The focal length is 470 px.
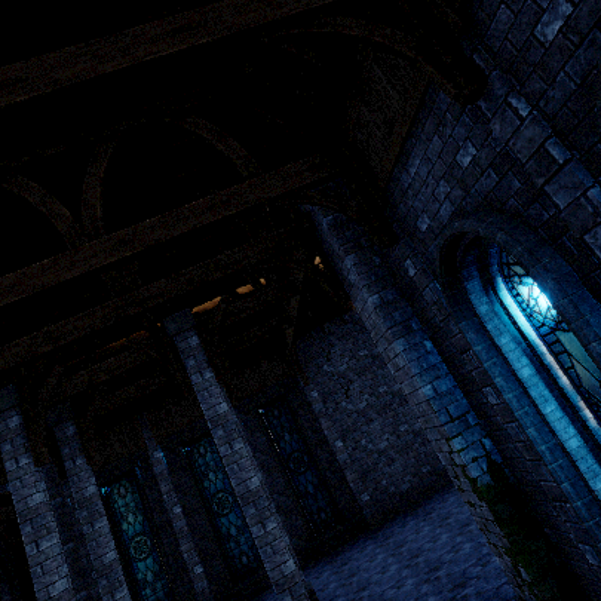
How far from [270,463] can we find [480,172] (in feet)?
50.2

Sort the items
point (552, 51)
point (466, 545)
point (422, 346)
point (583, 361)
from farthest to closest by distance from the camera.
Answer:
point (466, 545) → point (422, 346) → point (583, 361) → point (552, 51)

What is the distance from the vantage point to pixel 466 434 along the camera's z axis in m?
7.00

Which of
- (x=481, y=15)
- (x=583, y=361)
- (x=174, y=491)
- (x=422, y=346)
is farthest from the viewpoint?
(x=174, y=491)

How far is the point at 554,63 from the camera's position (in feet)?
10.7

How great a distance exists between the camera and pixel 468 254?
5.39 metres

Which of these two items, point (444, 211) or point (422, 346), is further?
point (422, 346)

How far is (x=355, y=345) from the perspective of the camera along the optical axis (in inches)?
754

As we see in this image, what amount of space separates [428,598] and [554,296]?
8.00 meters

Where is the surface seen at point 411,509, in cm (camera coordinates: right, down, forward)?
(381, 704, 1709)

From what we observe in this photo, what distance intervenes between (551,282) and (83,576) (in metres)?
17.8

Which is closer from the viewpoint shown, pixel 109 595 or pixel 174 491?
pixel 109 595

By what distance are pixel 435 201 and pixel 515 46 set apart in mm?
2141

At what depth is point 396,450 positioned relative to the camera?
1804 cm

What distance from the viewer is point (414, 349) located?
289 inches

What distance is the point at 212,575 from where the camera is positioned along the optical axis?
16.7 meters

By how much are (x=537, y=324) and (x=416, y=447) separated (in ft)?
45.0

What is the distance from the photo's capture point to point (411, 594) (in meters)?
10.3

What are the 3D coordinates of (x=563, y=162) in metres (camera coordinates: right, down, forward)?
(1.98, -1.05, 3.52)

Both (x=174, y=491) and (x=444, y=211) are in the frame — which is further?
(x=174, y=491)

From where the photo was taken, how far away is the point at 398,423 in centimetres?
1833

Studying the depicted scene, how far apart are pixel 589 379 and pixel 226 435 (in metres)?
7.22

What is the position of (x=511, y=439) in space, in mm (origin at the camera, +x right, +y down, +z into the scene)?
(2737, 1769, 6420)
